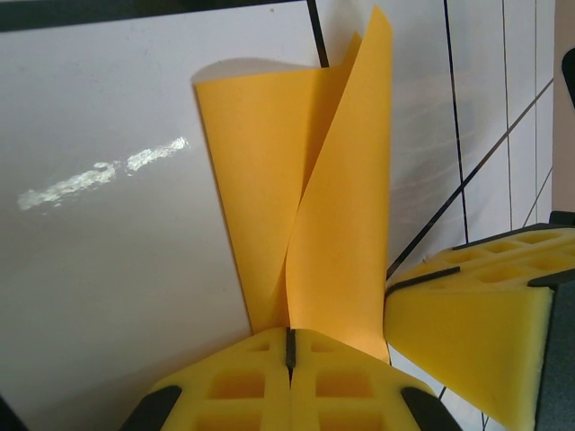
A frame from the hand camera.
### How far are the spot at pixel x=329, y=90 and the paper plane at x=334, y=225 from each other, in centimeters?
3.7

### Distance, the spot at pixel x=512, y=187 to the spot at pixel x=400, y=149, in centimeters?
19.4

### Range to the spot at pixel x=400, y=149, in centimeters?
14.0

